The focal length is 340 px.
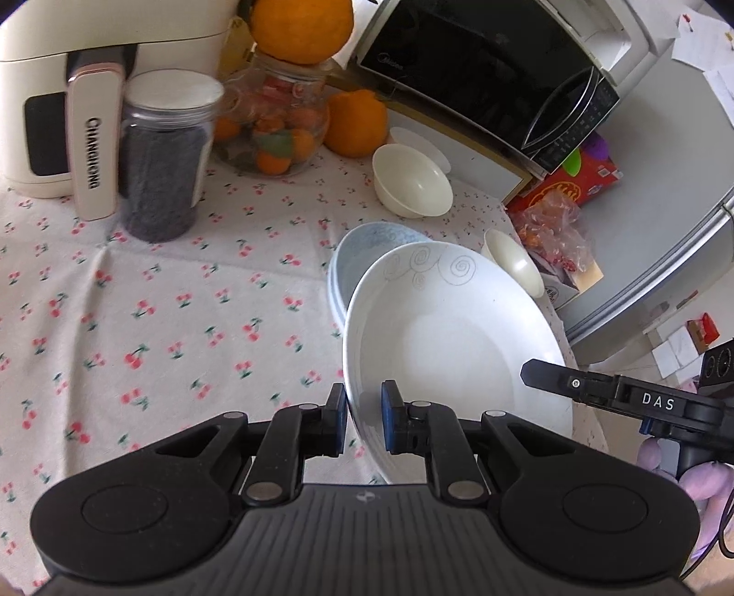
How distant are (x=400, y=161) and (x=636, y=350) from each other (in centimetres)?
239.2

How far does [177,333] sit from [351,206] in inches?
9.32

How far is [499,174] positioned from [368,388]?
1.975ft

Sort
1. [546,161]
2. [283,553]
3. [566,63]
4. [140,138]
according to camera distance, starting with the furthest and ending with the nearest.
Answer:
1. [546,161]
2. [566,63]
3. [140,138]
4. [283,553]

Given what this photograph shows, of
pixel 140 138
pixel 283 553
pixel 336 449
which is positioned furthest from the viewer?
pixel 140 138

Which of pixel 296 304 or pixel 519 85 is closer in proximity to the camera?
pixel 296 304

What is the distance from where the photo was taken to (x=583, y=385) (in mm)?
165

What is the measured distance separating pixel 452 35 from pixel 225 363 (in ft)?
1.510

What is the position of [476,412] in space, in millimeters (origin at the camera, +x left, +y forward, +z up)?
(-66, 187, -59)

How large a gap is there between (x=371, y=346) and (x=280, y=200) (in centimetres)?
19.8

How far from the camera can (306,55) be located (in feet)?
0.738

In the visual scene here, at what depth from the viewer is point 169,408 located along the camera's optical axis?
17.3 centimetres

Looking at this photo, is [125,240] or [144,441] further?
[125,240]

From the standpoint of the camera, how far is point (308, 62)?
239 mm

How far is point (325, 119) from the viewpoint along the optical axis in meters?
0.320

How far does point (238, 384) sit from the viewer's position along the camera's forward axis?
0.203 meters

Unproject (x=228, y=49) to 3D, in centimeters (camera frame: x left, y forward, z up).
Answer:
(15.3, 28.0, 29.8)

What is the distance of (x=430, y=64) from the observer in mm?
363

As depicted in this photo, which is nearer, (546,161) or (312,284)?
(312,284)

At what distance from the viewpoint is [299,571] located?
39mm

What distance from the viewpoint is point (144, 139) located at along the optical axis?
15.5 cm

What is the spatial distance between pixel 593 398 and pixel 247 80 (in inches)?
14.46

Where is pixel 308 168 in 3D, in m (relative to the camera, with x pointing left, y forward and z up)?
(0.063, 0.360, 0.162)
